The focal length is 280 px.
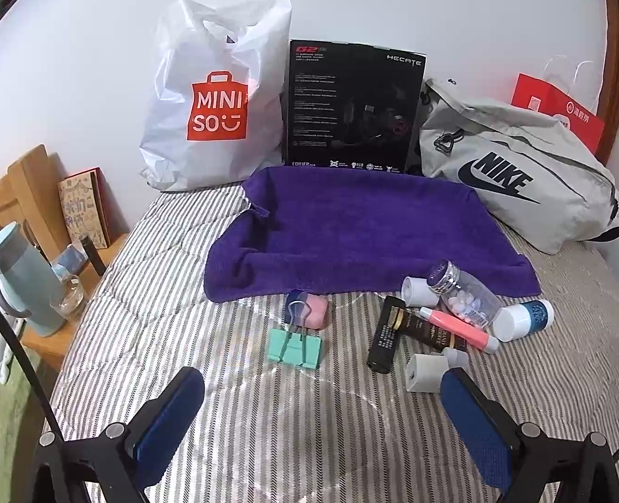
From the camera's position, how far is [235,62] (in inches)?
12.87

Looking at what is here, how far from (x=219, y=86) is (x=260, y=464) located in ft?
1.386

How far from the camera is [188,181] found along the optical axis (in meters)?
0.419

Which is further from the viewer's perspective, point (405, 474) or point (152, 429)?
point (405, 474)

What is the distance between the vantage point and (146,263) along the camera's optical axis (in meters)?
0.314

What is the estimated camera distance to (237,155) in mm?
403

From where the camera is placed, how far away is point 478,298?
22.9cm

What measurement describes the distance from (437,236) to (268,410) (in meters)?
0.298

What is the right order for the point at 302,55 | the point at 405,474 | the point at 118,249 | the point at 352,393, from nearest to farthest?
1. the point at 405,474
2. the point at 352,393
3. the point at 302,55
4. the point at 118,249

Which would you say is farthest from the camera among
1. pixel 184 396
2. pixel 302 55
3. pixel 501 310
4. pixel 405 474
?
pixel 302 55

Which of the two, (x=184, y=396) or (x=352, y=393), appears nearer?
(x=184, y=396)

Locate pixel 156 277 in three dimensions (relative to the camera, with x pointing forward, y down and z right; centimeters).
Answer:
(29.4, 2.6, -17.8)

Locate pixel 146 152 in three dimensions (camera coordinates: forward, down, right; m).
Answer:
(0.400, -0.175, -0.272)

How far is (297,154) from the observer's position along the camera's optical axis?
469mm

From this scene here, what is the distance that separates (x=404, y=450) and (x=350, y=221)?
0.277 m

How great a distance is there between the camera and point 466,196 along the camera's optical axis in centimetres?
40.0

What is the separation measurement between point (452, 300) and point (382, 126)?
320mm

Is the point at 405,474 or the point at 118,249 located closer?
the point at 405,474

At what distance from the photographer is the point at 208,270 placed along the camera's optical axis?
0.826 feet

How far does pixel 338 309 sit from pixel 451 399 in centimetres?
18.0

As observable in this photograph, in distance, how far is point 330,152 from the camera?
46.5 centimetres

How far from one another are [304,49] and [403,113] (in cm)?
19.0

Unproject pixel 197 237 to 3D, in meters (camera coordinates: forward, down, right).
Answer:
(0.350, -0.021, -0.146)
